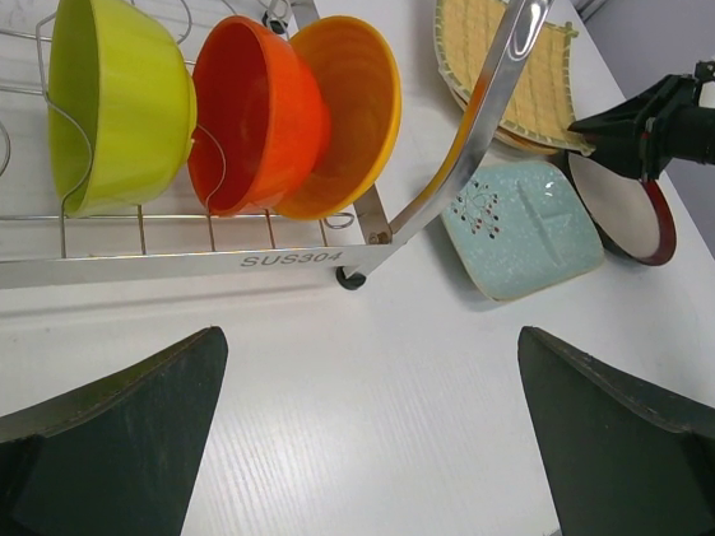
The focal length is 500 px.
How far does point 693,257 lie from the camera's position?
0.691 m

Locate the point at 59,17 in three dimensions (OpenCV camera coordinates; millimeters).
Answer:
(-150, -126, 257)

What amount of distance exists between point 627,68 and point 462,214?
62.9 centimetres

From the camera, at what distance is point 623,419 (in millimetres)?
84

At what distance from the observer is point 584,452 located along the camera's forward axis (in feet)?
0.329

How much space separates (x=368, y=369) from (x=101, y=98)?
0.245 meters

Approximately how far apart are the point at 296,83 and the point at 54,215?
172mm

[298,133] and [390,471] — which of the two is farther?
[390,471]

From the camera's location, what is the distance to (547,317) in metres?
0.491

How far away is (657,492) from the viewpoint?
7.4cm

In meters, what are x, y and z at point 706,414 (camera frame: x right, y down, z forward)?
(0.058, 0.024, 0.080)

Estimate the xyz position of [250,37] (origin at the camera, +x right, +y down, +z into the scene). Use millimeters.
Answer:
(-61, -131, 287)

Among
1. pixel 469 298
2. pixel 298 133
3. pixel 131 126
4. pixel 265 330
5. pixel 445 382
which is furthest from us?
pixel 469 298

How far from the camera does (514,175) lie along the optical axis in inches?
21.08

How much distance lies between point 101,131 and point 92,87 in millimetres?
75

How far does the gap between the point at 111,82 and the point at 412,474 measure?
304mm

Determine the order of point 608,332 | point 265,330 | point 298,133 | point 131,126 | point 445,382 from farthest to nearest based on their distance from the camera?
point 608,332
point 445,382
point 265,330
point 298,133
point 131,126

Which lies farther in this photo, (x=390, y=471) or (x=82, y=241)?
(x=390, y=471)

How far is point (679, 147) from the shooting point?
0.520 meters

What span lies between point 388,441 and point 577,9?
92.2 cm

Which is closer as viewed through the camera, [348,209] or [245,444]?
[245,444]

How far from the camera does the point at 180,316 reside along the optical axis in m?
0.323

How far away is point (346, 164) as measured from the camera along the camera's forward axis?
0.302 meters
